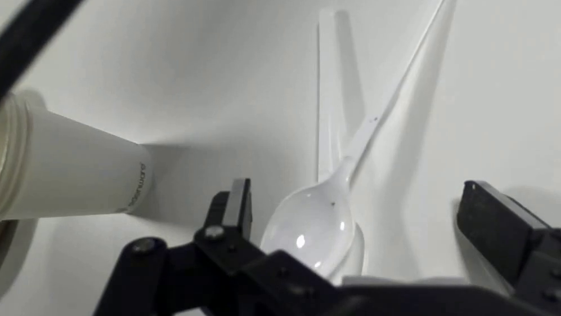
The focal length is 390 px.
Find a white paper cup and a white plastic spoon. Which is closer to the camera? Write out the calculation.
White paper cup: at (44, 167), depth ≈ 21.7 cm
White plastic spoon: at (309, 227), depth ≈ 18.1 cm
Compare the depths: 18.1 < 21.7
Closer: white plastic spoon
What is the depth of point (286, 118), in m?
0.23
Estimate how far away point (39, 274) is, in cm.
35.1
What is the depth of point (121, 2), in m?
0.37
